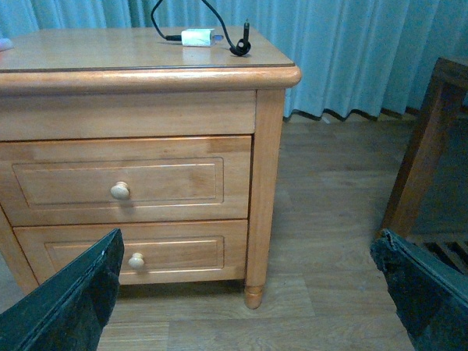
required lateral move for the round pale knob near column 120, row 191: Left
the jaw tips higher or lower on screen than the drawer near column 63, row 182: Lower
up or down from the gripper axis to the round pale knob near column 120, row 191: Down
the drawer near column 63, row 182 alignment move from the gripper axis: Left 23 centimetres / down 17 centimetres
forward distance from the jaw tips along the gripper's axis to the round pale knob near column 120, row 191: 28 centimetres
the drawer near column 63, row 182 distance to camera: 44 centimetres
